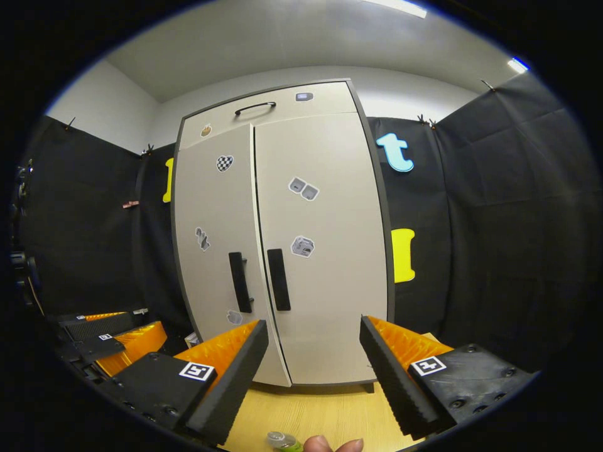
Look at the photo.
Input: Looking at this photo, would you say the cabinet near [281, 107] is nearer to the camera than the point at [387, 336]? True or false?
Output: false
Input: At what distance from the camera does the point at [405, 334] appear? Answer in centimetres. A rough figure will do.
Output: 9 cm or so.
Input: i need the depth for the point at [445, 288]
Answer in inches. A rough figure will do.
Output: The camera is 37 in from the point at [445, 288].
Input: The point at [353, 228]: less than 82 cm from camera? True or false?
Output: true
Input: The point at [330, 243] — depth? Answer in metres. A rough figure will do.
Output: Roughly 0.38 m.
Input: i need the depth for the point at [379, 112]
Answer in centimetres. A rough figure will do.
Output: It's 109 cm away.
